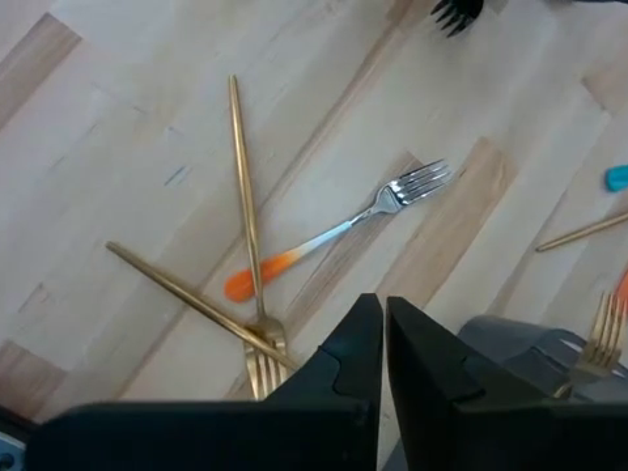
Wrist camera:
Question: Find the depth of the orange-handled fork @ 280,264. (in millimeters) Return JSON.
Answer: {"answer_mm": 286}

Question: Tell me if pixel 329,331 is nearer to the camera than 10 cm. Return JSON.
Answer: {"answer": false}

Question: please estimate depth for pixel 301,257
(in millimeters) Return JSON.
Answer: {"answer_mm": 290}

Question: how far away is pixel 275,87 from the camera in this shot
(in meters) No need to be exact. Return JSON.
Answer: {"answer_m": 0.28}

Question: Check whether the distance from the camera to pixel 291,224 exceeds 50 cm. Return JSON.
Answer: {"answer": false}

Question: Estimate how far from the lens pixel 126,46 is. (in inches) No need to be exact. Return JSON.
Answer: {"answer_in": 10}

